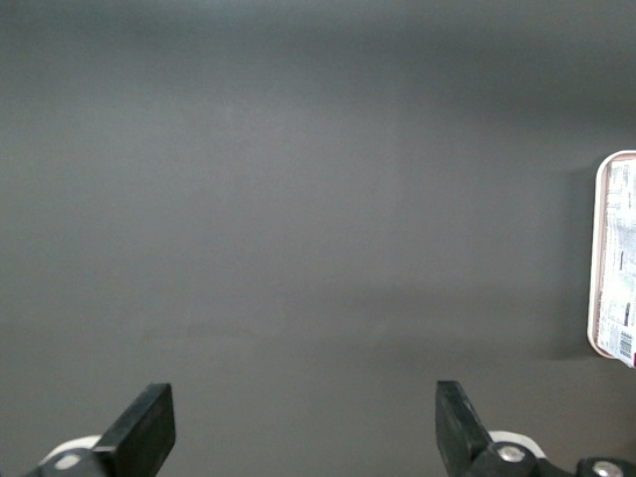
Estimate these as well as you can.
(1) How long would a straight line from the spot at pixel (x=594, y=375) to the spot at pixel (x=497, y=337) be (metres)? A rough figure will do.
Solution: 0.14 metres
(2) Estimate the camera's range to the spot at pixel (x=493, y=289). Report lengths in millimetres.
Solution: 564 millimetres
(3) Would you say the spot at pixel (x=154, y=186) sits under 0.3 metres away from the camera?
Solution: no
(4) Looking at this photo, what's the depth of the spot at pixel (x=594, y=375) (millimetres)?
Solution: 572 millimetres
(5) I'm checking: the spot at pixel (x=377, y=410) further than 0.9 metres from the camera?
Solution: no
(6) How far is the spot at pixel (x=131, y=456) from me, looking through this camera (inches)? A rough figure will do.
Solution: 4 inches
